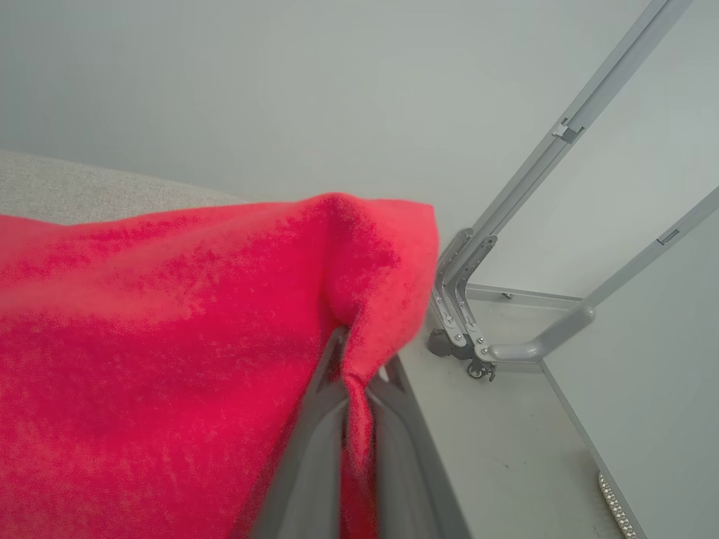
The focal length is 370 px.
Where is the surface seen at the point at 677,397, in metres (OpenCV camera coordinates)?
(0.440, 0.176, 0.495)

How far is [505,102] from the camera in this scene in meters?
0.645

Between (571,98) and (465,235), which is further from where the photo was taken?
(465,235)

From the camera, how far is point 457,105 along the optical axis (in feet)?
2.072

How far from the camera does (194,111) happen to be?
54.0 centimetres

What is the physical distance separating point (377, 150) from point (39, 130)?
498 mm

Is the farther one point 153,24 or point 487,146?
point 487,146

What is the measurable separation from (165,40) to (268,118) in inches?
6.22

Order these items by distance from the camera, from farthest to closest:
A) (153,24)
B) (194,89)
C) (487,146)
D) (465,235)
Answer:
(465,235)
(487,146)
(194,89)
(153,24)

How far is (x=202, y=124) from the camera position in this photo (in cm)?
55.4

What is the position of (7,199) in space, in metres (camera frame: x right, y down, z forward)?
(-0.223, -0.045, 0.225)

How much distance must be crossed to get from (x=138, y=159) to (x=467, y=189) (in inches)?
23.05

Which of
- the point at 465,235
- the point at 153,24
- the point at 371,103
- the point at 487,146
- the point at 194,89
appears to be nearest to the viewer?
the point at 153,24

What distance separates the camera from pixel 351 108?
0.595 meters

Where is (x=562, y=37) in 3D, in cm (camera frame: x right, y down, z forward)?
(31.1, -35.8, 59.2)

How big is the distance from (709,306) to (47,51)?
917 mm

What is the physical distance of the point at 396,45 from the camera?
0.547 metres

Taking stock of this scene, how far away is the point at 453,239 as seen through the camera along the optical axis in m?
0.838

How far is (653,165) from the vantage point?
0.792 m

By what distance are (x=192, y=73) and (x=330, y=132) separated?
0.693 feet

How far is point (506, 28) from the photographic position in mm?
565

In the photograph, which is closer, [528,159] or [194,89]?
[194,89]

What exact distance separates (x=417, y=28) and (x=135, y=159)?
0.455 m
